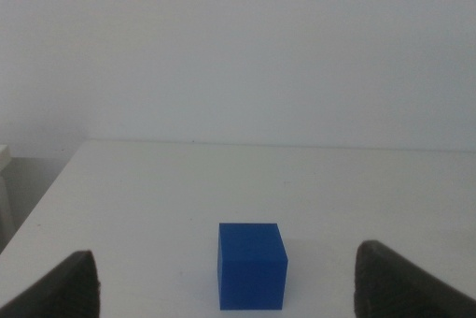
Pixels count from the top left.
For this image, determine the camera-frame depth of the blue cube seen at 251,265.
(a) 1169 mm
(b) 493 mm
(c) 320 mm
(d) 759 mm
c
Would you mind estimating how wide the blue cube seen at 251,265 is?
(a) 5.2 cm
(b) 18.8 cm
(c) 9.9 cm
a
